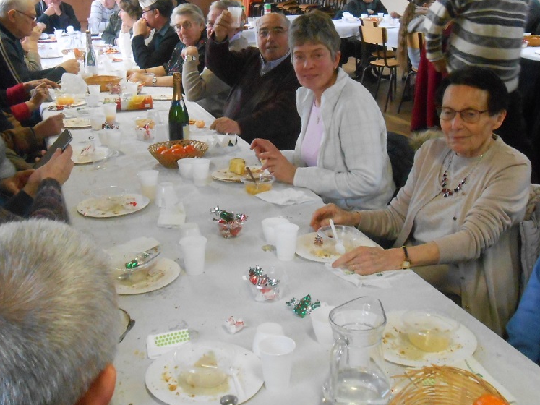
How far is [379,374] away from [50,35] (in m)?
8.02

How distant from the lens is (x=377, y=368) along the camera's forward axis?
113 cm

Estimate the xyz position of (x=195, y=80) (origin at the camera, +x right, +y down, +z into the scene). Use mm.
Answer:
(-539, -881, 4240)

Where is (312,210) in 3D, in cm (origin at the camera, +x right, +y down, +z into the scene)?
(15, 3, 209)

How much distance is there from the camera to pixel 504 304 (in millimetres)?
1893

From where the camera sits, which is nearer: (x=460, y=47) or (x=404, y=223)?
(x=404, y=223)

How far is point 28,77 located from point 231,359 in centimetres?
408

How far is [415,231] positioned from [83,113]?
2.38 m

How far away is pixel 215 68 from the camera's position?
12.7 ft

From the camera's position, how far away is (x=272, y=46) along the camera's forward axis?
334cm

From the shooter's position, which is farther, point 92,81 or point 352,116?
point 92,81

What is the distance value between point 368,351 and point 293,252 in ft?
2.08

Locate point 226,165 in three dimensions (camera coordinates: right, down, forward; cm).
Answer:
(-19, -16, 263)

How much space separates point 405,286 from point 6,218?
1.14 meters

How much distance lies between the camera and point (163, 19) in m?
4.97

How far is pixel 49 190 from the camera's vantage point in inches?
76.4

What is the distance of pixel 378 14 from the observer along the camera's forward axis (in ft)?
30.2

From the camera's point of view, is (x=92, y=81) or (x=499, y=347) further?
(x=92, y=81)

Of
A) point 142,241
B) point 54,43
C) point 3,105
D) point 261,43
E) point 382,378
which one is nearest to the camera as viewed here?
point 382,378

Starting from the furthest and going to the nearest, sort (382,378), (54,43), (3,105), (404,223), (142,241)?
(54,43), (3,105), (404,223), (142,241), (382,378)

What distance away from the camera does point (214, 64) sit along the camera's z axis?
385 cm

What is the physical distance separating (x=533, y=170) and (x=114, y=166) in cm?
328

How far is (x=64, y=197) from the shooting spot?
227 centimetres
